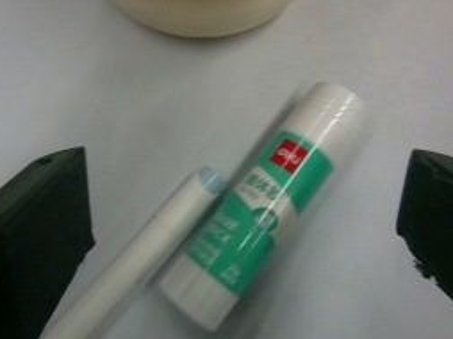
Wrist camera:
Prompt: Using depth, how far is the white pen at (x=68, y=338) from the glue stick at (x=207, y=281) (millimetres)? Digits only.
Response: 56

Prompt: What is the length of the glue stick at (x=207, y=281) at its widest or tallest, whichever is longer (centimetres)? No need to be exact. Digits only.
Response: 10

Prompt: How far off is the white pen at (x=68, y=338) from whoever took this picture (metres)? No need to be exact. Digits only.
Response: 0.14

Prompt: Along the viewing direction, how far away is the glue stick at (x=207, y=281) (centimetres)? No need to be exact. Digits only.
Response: 13

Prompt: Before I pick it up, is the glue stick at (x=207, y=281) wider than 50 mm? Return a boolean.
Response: False

